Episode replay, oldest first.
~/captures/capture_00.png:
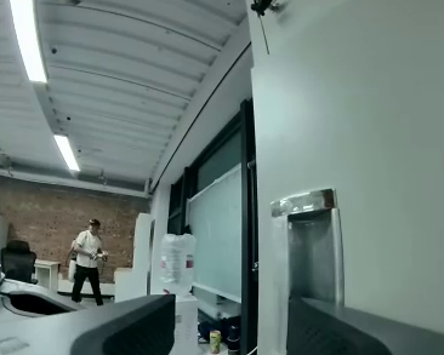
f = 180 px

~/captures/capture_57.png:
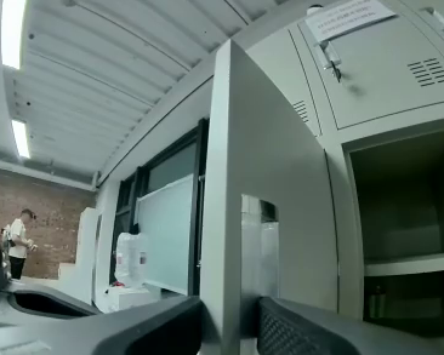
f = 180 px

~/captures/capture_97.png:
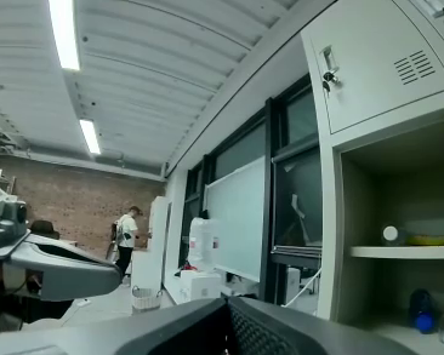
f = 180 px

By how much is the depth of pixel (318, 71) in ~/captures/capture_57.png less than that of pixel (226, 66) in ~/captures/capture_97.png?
1.51 metres
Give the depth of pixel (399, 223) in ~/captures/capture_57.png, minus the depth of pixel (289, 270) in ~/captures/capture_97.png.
-0.94 metres
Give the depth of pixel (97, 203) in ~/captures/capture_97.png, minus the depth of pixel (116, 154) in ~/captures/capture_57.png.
0.74 metres
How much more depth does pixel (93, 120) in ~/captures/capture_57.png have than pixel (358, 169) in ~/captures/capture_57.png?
2.03 metres
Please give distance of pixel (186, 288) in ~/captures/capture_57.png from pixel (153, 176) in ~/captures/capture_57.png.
1.95 metres
